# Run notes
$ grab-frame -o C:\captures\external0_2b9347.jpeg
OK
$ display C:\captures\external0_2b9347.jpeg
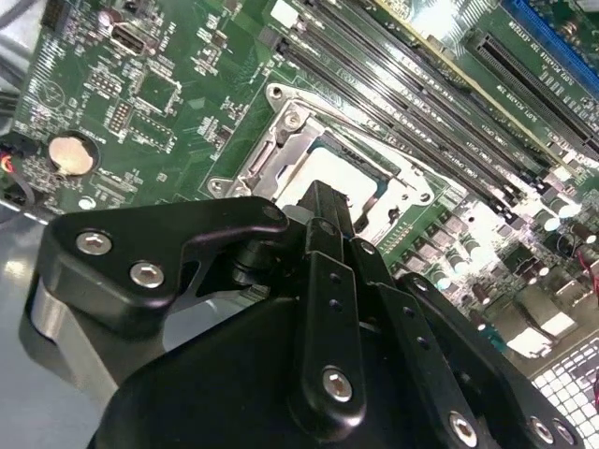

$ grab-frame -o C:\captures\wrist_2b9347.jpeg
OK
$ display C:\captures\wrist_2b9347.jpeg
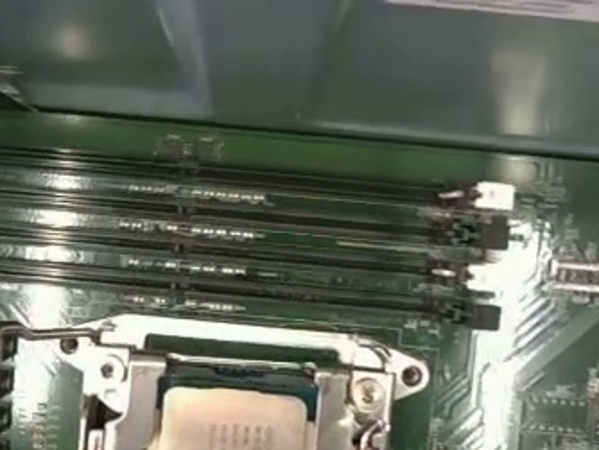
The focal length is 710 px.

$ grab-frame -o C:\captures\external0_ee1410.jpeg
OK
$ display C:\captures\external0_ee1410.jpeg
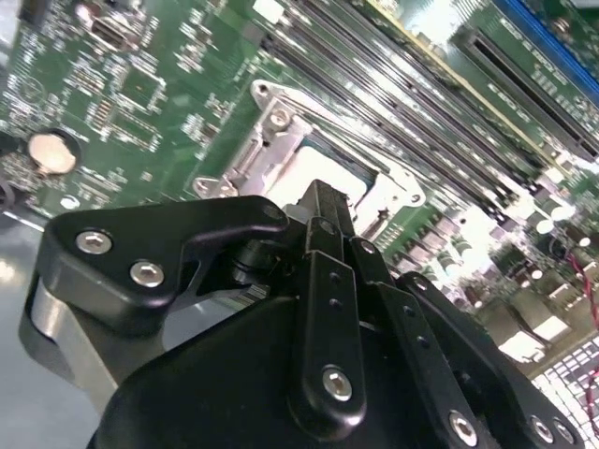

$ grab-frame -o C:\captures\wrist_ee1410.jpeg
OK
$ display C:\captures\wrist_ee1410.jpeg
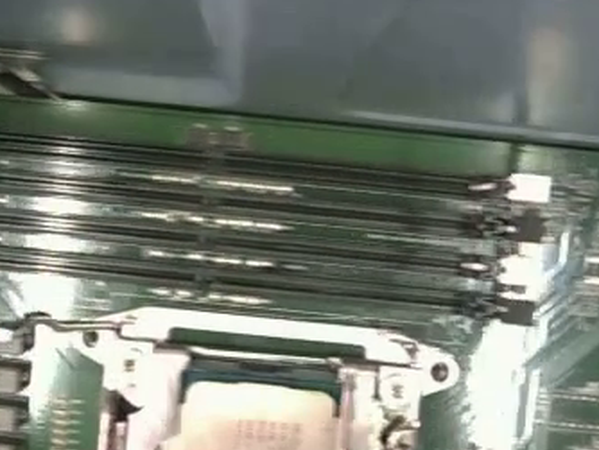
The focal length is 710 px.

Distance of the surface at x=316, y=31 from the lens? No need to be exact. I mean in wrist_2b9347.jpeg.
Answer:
11 centimetres
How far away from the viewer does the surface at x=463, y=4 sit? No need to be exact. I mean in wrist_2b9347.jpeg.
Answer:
9 centimetres
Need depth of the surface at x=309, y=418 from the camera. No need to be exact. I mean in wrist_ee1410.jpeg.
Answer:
19 centimetres
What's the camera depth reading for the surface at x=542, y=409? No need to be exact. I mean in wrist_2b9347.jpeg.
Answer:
20 centimetres
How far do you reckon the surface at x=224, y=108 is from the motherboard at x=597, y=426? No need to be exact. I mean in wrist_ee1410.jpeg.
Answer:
13 centimetres
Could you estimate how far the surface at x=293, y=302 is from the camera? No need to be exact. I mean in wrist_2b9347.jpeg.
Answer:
20 centimetres
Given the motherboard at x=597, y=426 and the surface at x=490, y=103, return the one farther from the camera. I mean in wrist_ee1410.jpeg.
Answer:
the motherboard at x=597, y=426
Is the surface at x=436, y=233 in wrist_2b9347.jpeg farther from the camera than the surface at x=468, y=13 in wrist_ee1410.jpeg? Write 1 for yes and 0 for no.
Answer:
1
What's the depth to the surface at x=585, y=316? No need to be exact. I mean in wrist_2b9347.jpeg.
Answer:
20 centimetres
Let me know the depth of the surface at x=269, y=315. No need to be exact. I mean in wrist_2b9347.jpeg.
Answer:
20 centimetres
